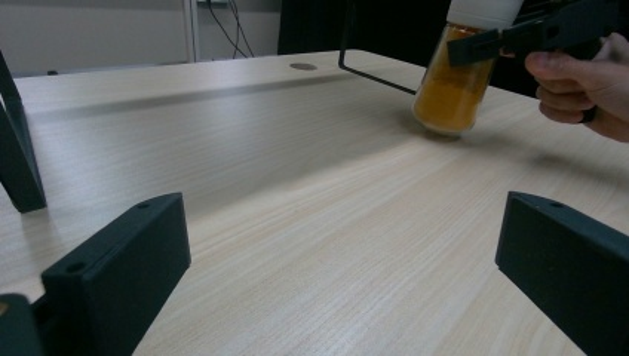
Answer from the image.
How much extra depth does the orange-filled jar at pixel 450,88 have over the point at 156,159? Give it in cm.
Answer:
Approximately 8.2 centimeters.
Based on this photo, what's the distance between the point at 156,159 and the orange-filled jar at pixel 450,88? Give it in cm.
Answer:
Roughly 34.3 centimeters.
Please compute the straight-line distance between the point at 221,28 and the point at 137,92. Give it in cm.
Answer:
Roughly 138.2 centimeters in a straight line.
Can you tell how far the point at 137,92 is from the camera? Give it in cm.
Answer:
About 45.6 centimeters from the camera.
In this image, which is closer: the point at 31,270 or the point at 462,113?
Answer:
That would be the point at 31,270.
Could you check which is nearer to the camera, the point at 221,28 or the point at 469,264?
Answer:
The point at 469,264, I think.
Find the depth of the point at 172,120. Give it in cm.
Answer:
Close to 39.0 centimeters.
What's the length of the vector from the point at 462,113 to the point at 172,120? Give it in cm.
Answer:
Straight line: 35.9 centimeters.
